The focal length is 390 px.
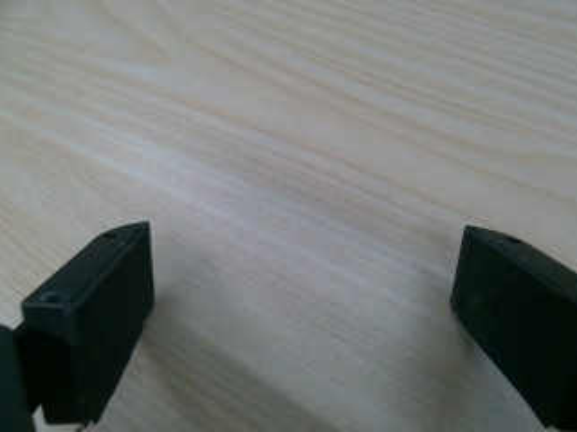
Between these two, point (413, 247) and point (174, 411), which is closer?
point (174, 411)

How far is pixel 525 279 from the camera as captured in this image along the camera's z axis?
0.234ft

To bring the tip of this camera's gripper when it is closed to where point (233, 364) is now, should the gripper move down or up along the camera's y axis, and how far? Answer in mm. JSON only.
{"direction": "down", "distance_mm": 30}

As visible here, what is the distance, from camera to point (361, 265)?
11.0 cm

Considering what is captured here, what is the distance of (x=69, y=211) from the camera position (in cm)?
11.3

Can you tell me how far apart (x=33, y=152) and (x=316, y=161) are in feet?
0.301

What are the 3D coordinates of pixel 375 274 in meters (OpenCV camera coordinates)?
(0.024, 0.016, 0.109)

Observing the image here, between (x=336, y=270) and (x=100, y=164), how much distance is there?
0.264 ft

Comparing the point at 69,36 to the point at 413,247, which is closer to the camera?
the point at 413,247

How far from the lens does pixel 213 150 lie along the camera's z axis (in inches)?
4.97

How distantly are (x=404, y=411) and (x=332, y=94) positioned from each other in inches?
4.02

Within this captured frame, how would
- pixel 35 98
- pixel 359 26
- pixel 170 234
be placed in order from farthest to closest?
pixel 359 26, pixel 35 98, pixel 170 234

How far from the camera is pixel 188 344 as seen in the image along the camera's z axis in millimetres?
97

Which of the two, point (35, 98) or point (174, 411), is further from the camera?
point (35, 98)

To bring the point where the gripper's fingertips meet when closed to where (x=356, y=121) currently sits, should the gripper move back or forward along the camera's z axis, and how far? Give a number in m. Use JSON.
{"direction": "forward", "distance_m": 0.023}

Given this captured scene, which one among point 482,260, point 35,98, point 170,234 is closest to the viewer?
point 482,260

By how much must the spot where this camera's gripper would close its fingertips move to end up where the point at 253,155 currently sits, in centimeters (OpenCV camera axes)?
(-1.3, -2.6, 1.3)

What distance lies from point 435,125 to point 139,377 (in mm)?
119

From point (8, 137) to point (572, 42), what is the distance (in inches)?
8.33

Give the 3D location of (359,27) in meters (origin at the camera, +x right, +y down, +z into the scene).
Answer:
(0.029, -0.076, 0.160)

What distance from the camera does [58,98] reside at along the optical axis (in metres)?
0.133

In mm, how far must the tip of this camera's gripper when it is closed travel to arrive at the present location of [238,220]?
17

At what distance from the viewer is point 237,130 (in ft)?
0.429

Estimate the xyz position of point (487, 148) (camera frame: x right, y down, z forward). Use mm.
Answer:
(65, -22, 132)

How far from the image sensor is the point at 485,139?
13.4 cm

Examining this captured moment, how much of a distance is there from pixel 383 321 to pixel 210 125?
8.2cm

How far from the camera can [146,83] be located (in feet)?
0.456
